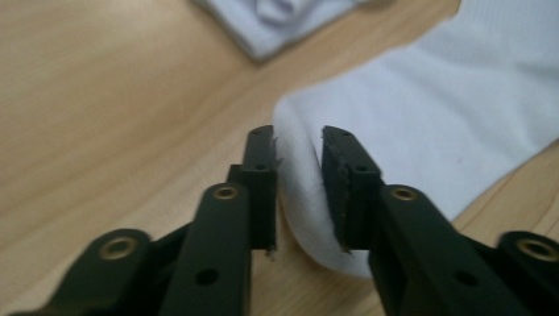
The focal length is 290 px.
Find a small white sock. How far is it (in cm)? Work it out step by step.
Position in the image: (447, 107)
Opposite edges: (390, 52), (471, 201)
Span in the image = √((471 - 390)² + (201 - 52)²) = 170 px
Physical span ≈ 8.8 cm
Distance from the camera = focal length × physical span / span in the image = 290 × 8.8 / 170 = 15.0 cm
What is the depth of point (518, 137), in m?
0.14
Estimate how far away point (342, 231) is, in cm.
8.5
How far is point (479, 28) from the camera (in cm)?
17.1
